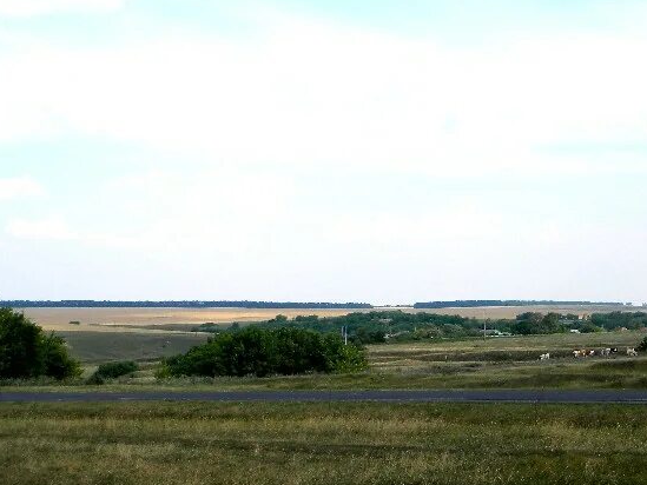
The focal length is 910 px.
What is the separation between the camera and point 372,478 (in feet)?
63.5

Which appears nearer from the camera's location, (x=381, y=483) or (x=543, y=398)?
(x=381, y=483)

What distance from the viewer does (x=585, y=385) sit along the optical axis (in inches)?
1630

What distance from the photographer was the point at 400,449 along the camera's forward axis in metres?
23.3

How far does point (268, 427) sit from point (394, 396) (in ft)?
27.3

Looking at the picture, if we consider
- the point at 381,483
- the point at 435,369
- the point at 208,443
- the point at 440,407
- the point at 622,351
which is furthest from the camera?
the point at 622,351

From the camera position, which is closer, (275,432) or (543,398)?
(275,432)

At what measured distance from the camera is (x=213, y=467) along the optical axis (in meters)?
21.3

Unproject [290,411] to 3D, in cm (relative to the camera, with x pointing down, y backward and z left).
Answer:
(578, -3117, 112)

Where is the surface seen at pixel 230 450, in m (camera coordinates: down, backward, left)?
(5.46, -24.03, 2.44)

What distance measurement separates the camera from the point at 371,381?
44215 mm

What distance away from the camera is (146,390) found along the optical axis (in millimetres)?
41088

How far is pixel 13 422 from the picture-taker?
30661mm

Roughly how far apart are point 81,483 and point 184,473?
2.20 metres

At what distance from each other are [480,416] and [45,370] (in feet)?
125

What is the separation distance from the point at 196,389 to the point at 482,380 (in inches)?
536

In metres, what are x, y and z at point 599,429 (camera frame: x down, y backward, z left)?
(5.30, -25.59, -7.82)

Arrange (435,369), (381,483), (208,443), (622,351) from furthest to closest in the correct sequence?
(622,351) > (435,369) > (208,443) > (381,483)

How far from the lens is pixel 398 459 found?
21412 mm

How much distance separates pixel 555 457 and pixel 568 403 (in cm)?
1001

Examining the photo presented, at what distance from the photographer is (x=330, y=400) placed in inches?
1322

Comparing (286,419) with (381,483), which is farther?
(286,419)

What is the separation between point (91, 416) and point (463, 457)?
15.7m
